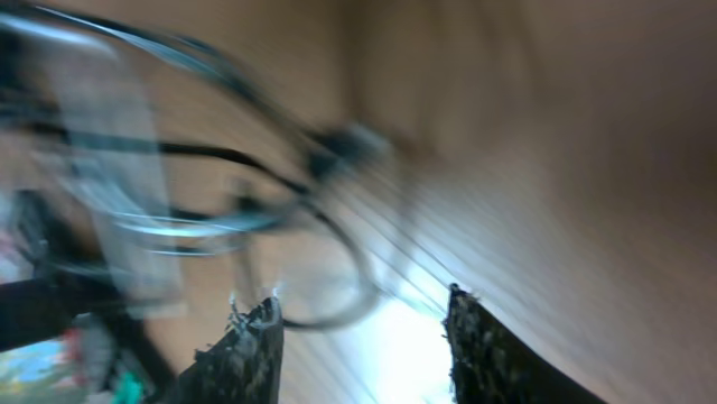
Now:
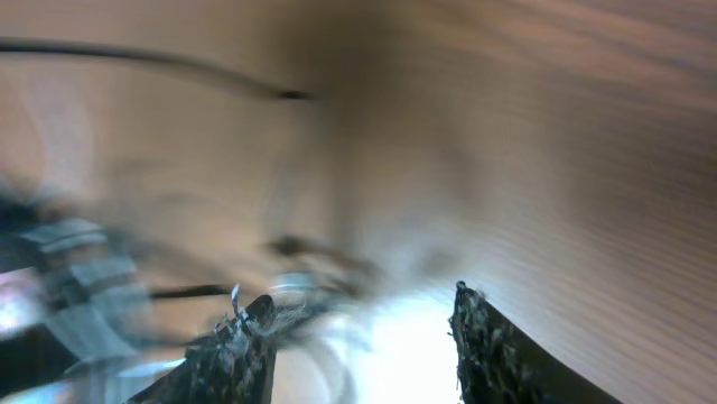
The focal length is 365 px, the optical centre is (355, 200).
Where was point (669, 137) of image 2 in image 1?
out of view
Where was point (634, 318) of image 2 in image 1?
[693, 254]
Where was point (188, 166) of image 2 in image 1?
[177, 107]
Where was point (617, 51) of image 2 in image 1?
out of view
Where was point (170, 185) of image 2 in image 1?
[158, 129]
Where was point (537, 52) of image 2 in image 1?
out of view
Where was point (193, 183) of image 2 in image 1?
[183, 125]
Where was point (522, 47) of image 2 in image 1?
out of view
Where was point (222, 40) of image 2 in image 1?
out of view
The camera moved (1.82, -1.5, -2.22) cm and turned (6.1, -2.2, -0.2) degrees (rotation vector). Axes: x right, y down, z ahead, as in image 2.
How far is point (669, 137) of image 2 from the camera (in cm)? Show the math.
Match in image 1: out of view, so can't triangulate
Depth: about 16.0 cm
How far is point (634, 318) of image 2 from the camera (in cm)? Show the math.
Match in image 1: (693, 254)
Lens distortion: small
Corrected for the turn = (693, 254) rotated by (-6.1, 2.2, 0.2) degrees = (728, 299)
Parallax in x = 728 - 634 = 94 px
Pixels from centre = 728 - 355 = 373 px
Depth = (focal length * move right - pixels from centre * move ahead) / parallax = (365 * 1.82 - 373 * (-2.22)) / 94 = (664.3 - (-828.06)) / 94 = 1492.36 / 94 = 15.9 cm
